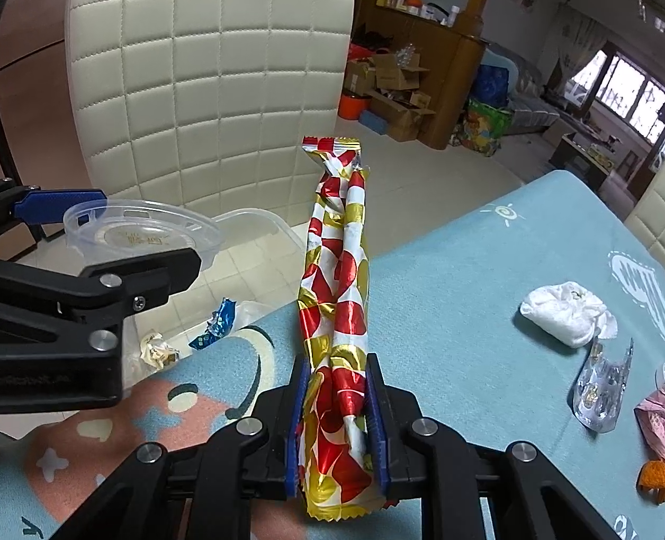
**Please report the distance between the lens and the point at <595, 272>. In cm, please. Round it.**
24 cm.

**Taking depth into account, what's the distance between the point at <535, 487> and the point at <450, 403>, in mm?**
94 mm.

